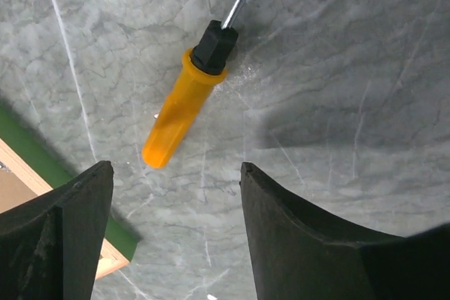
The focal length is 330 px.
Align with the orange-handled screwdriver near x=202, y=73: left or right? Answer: right
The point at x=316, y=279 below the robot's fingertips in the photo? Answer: yes
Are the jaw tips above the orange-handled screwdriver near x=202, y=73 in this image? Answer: no
